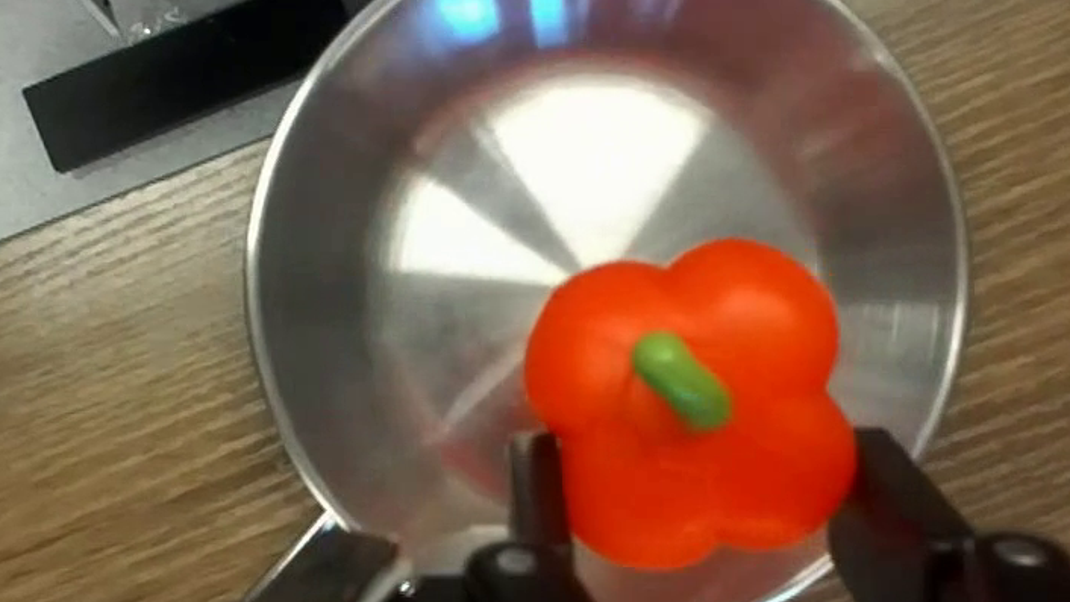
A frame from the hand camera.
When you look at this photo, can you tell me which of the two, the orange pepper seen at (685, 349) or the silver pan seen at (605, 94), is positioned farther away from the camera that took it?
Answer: The silver pan
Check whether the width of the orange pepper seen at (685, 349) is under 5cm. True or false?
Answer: True
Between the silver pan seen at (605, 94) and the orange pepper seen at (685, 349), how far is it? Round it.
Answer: 10cm
